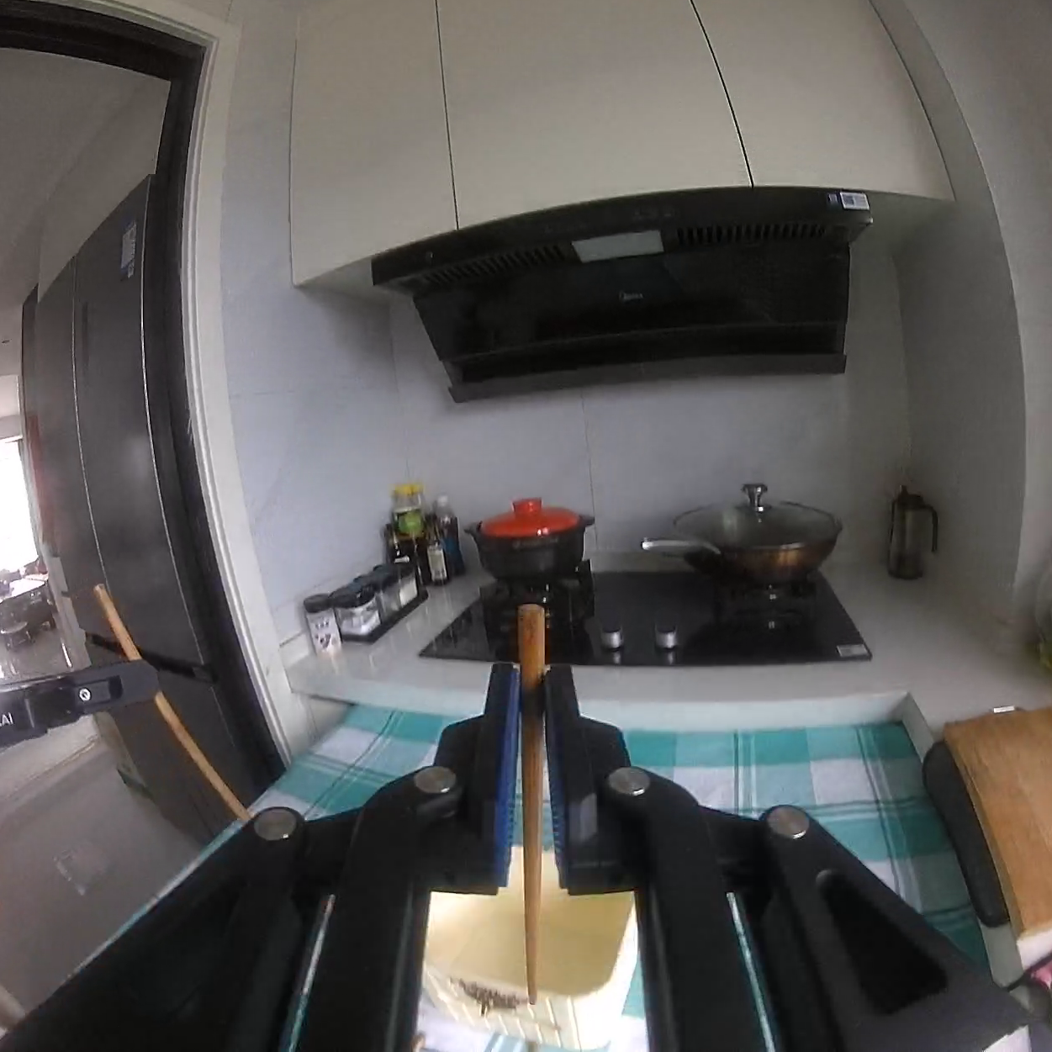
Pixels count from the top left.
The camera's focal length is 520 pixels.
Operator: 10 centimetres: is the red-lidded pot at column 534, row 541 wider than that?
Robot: Yes.
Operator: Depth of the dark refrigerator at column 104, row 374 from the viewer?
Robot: 80.7 centimetres.
